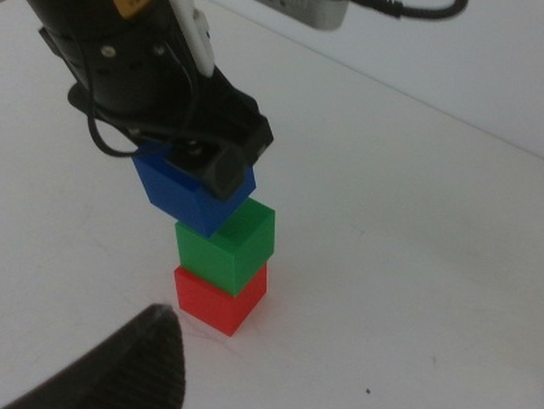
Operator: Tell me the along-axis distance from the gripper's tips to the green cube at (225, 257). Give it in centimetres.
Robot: Around 27.9 cm
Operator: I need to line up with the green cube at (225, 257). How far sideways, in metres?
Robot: Left 0.086 m
